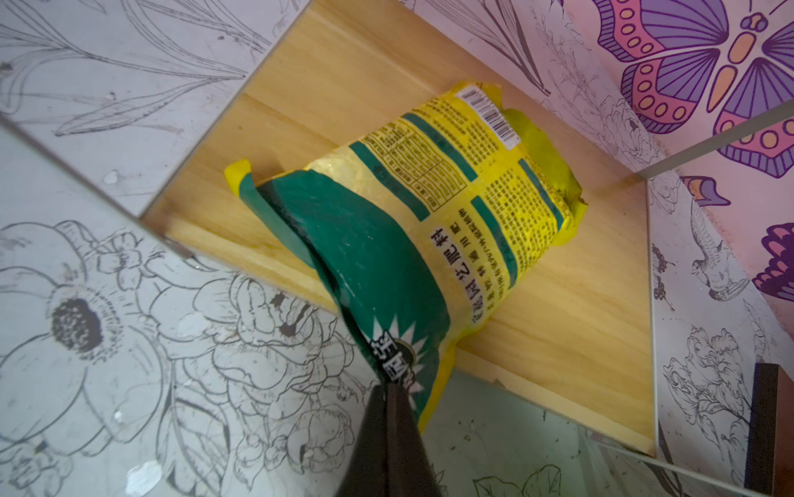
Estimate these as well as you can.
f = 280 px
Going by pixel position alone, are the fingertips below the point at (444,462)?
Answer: No.
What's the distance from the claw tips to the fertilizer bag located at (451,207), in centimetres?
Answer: Distance is 7.6 centimetres.
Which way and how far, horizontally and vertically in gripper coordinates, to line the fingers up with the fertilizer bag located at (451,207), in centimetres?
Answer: Go 2.6 centimetres to the right and 4.6 centimetres up.
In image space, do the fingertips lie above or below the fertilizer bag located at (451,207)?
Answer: In the picture, the fingertips are below the fertilizer bag located at (451,207).
